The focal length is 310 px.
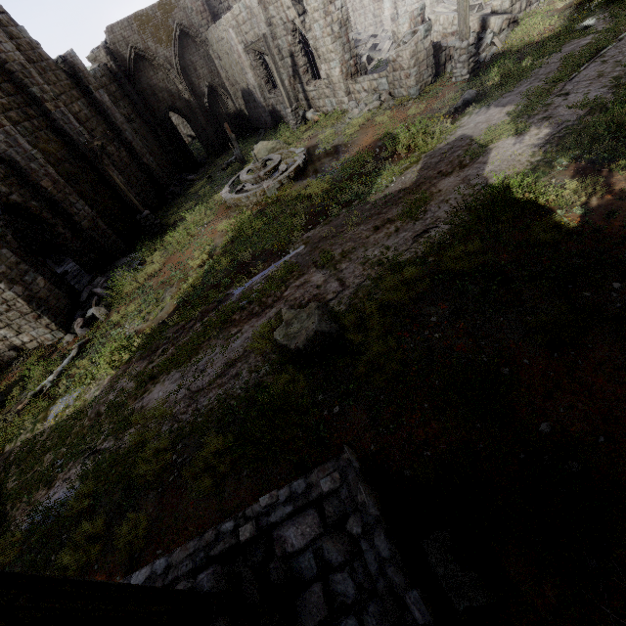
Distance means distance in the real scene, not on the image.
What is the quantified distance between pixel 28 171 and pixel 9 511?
12.6 m

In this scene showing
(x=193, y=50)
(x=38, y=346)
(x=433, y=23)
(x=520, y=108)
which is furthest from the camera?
(x=193, y=50)

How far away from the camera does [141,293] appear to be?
11617 millimetres

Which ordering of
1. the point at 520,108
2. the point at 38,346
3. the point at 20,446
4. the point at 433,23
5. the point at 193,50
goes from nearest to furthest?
the point at 20,446, the point at 520,108, the point at 38,346, the point at 433,23, the point at 193,50

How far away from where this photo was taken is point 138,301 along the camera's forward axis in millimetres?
11219

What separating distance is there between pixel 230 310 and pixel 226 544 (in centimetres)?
554

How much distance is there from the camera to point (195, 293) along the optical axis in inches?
395

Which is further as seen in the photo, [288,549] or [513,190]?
[513,190]

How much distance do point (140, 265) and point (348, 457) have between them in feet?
44.6

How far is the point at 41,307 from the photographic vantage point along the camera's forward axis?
37.3 ft

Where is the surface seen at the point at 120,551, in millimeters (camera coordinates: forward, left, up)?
(5055, 3104, -3846)

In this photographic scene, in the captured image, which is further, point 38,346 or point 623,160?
point 38,346

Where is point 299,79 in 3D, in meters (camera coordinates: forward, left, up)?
(19.41, 0.82, 14.46)

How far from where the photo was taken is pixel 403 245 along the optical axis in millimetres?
7336

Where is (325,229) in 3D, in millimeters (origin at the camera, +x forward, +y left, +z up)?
(9258, -362, 2474)

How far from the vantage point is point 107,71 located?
21.1m

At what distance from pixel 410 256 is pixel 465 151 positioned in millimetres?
4347

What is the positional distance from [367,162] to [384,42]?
19.6m

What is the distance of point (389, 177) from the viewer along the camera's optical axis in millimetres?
9734

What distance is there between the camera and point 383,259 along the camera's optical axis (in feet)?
23.9

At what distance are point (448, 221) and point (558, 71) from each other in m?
7.65

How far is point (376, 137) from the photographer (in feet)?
40.6

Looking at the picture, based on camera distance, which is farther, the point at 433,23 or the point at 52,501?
the point at 433,23
